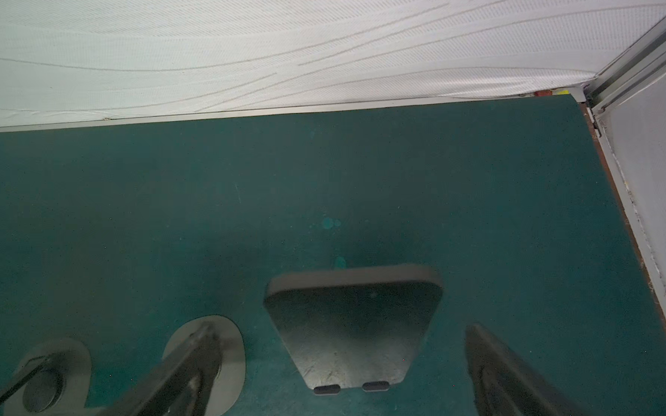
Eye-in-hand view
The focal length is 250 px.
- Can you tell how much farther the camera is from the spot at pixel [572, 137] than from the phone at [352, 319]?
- 6.7 inches
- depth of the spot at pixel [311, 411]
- 9.4 inches
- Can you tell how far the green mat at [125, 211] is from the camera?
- 12.0 inches
